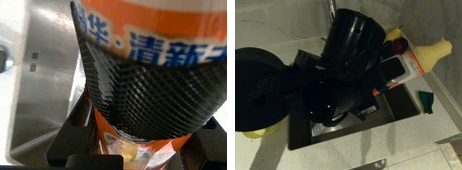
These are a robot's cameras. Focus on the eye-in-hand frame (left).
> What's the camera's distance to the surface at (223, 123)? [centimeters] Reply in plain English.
In this image, the depth of the surface at (223, 123) is roughly 25.1 cm.
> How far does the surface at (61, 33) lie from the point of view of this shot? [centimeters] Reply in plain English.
The surface at (61, 33) appears at a camera distance of 44.6 cm.
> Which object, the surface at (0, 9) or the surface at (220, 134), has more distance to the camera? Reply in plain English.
Between the surface at (0, 9) and the surface at (220, 134), the one lying at greater depth is the surface at (0, 9).
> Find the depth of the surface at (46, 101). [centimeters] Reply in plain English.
The camera is separated from the surface at (46, 101) by 46.5 cm.
